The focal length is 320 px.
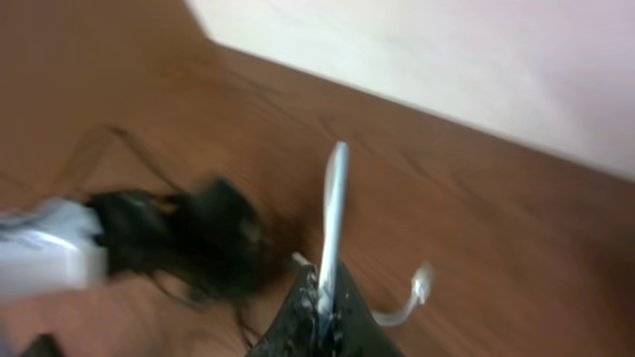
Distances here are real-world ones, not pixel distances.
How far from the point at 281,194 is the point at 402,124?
0.269 meters

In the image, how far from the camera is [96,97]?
832 mm

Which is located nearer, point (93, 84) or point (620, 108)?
point (620, 108)

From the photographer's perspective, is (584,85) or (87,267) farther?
(584,85)

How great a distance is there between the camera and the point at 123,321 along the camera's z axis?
0.561m

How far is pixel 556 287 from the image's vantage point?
1.378ft

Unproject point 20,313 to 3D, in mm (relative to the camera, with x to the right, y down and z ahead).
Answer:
(-580, 270, 630)

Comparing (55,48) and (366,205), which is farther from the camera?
(55,48)

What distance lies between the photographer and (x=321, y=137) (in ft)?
2.162

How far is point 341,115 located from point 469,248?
1.163 feet

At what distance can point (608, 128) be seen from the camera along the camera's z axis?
42.4 cm

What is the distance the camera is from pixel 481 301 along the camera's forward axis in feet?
1.422

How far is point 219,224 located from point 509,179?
1.464 feet

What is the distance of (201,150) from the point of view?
28.89 inches

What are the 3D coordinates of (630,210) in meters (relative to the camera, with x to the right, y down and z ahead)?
(0.438, 0.047, 0.443)

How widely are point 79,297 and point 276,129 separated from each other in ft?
1.661

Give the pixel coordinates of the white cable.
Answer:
(335, 198)

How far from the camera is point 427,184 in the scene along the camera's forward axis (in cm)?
54.4
